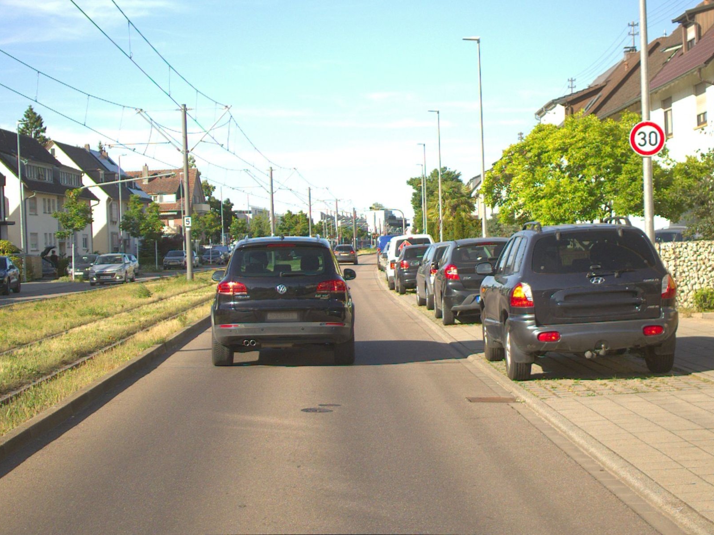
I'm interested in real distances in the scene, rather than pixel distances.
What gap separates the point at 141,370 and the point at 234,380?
1153 millimetres

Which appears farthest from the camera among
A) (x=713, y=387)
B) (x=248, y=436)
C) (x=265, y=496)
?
(x=713, y=387)

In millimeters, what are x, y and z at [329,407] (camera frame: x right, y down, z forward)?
(-270, 1365, 14963)

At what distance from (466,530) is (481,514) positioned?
0.53m

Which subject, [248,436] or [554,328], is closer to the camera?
[248,436]

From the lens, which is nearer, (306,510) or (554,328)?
(306,510)

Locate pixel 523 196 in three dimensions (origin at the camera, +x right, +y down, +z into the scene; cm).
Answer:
(520, -222, 4797)

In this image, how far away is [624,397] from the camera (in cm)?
1512

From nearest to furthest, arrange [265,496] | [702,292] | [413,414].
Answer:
[265,496], [413,414], [702,292]

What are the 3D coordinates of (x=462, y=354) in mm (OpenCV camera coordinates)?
(1484, 1209, 21521)

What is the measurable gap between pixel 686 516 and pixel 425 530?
155 cm

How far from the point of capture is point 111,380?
56.4ft

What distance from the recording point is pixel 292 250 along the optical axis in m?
18.9

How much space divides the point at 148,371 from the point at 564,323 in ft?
18.7

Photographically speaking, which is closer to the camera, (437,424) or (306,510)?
(306,510)

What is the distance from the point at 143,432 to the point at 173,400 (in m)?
2.63

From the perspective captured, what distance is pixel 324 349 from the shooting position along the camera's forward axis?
19.3 meters

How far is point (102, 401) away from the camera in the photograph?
15.2 meters

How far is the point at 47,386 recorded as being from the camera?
16029 mm

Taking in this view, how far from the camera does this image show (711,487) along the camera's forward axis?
9736 mm

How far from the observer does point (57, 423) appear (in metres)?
12.6

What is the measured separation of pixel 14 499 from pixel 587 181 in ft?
122

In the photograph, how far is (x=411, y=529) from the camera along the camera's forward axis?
8.54 metres
